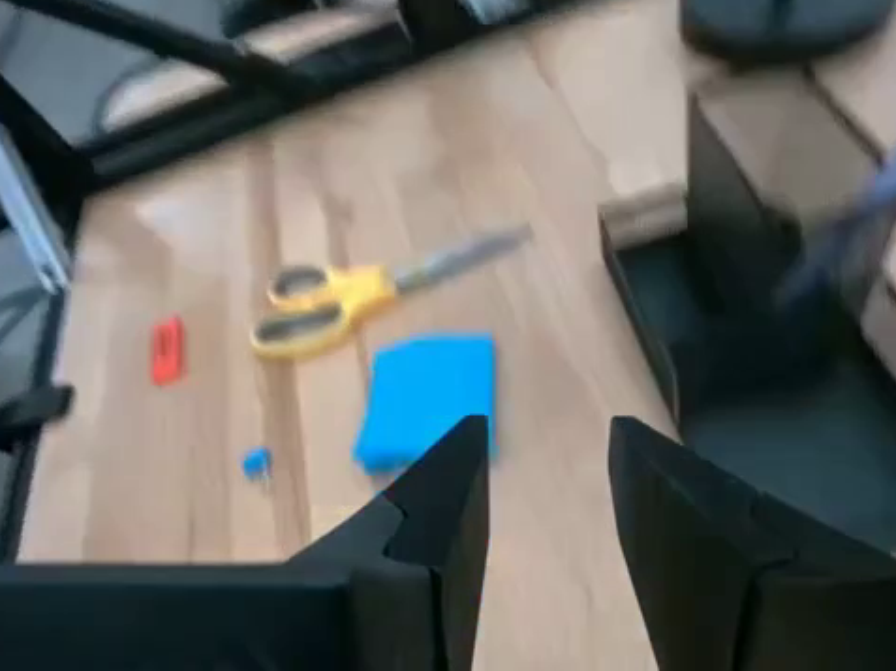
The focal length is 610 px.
finger alignment to the pen at (865,202): 132 millimetres to the right; 24 millimetres up
tool tip to the organizer at (786,352) along axis: 177 millimetres
the pen at (865,202) forward distance from tips along the gripper's axis: 135 millimetres
end effector lateral offset to the organizer at (786,352): 135 millimetres to the right
